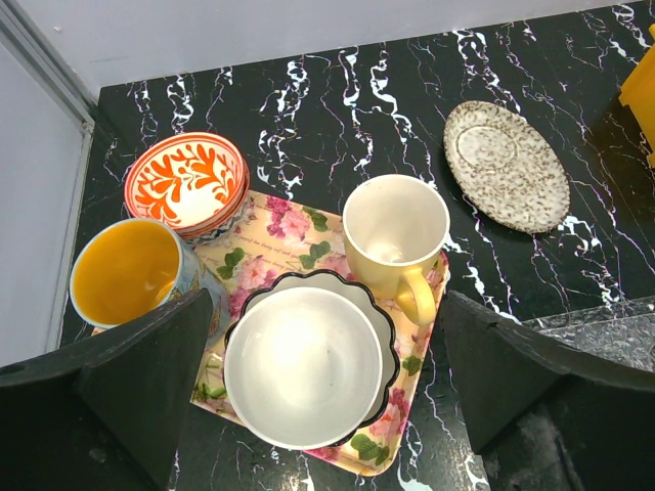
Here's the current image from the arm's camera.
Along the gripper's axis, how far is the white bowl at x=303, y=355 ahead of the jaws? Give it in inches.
2.8 in.
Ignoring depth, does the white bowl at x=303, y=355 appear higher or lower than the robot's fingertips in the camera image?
In the camera image, the white bowl at x=303, y=355 appears lower than the robot's fingertips.
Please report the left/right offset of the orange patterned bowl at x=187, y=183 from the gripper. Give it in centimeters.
Around 14.9 cm left.
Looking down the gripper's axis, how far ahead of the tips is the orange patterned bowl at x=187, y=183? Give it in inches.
The orange patterned bowl at x=187, y=183 is 9.6 in ahead.
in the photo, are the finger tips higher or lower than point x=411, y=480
In the photo, the finger tips appear higher than point x=411, y=480.
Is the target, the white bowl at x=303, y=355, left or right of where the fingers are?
Confirmed: left.
